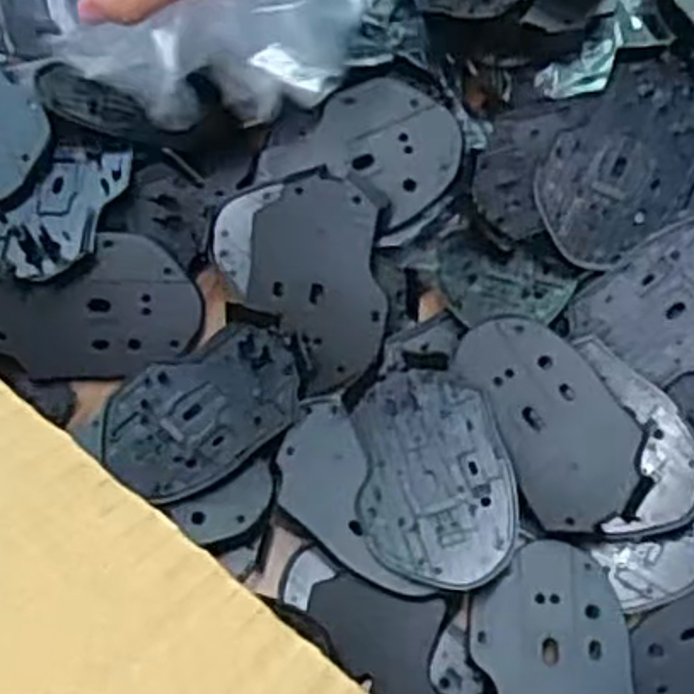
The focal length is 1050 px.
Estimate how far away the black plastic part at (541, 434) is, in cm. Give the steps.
Opposite edges: (495, 318), (606, 522)
True size ≈ 11.4 cm
Size in pixels = sqrt((606 - 495)^2 + (522 - 318)^2) = 232 px
Depth = focal length * true size / size in pixels = 1050 * 11.4 / 232 = 51.6 cm
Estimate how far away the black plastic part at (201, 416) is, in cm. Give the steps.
Opposite edges: (105, 468), (303, 361)
True size ≈ 11.5 cm
Size in pixels = sqrt((303 - 105)^2 + (468 - 361)^2) = 225 px
Depth = focal length * true size / size in pixels = 1050 * 11.5 / 225 = 53.7 cm
